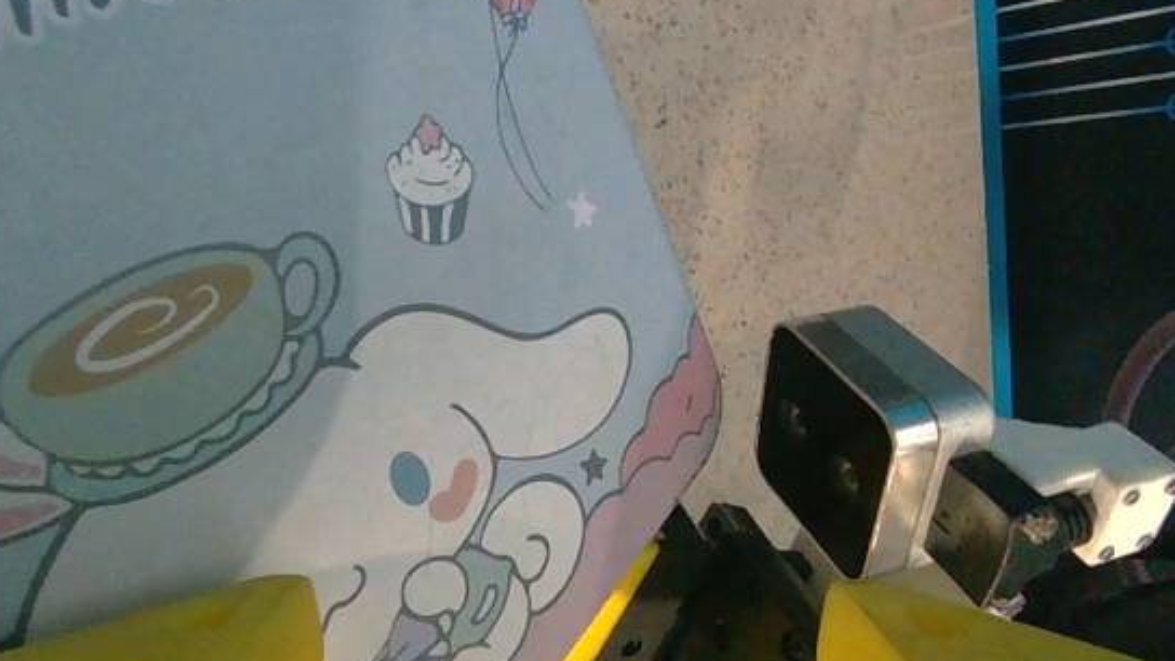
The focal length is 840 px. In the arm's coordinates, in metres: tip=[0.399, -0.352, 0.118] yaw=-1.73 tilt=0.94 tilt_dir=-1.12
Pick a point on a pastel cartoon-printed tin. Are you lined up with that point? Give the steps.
Pastel cartoon-printed tin: pixel (191, 165)
Going straight down, the gripper lands at: (413, 570)
Error right in the picture ≈ -0.031 m
Error up in the picture ≈ 0.050 m
Picture right, in the arm's axes = (cos(yaw), sin(yaw)) = (cos(-1.73), sin(-1.73)) = (-0.159, -0.987)
Picture up, in the arm's axes = (-sin(yaw), cos(yaw)) = (0.987, -0.159)
Move = error right * picture right + error up * picture up = -0.031 * (-0.159, -0.987) + 0.050 * (0.987, -0.159) = (0.054, 0.023) m
Goal = tip + move = (0.399, -0.352) + (0.054, 0.023) = (0.453, -0.329) m
Distance to move = sqrt(0.054^2 + 0.023^2) = 0.059 m
Lined up (within 0.02 m)? 0.059 >= 0.02, so no
